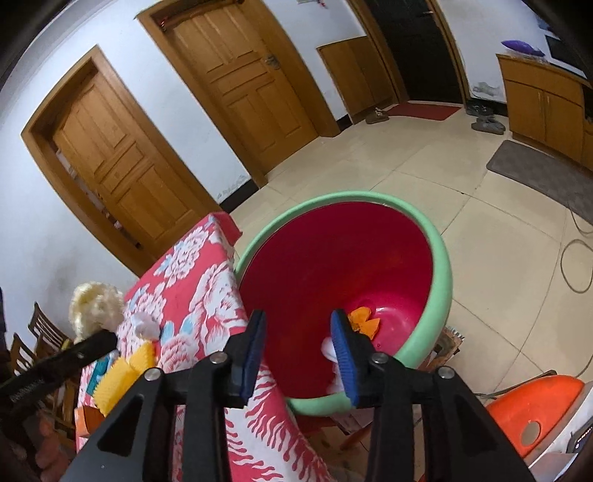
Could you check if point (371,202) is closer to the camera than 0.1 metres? nope
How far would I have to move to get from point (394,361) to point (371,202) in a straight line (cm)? 20.3
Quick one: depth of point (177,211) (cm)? 183.2
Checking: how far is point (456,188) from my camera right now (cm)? 84.5
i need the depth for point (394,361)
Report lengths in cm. 7.3
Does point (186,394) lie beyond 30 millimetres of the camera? yep
